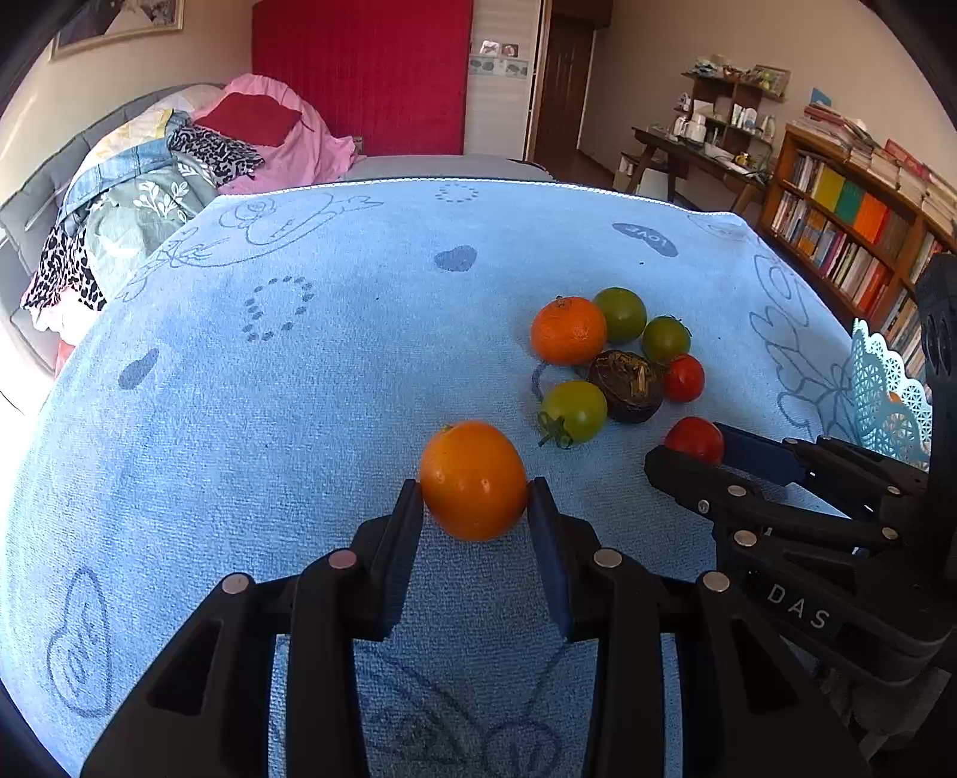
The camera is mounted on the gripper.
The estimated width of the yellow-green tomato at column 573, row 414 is 3.0 cm.
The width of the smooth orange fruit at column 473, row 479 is 3.4 cm.
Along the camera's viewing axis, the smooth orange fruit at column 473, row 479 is 11.1 cm out.
